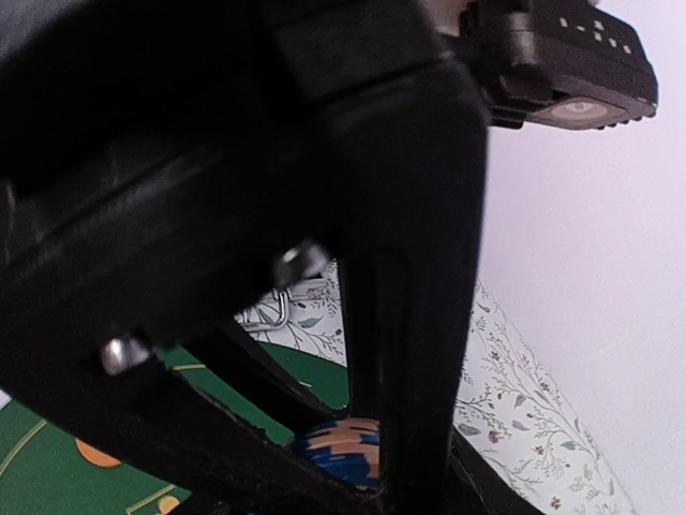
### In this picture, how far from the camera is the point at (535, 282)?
~48.8 centimetres

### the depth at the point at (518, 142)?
~50.1 centimetres

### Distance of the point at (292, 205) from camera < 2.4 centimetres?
no

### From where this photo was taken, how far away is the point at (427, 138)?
~3.3 centimetres

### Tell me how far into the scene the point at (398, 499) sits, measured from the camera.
~5.5 centimetres

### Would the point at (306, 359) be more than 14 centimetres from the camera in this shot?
yes

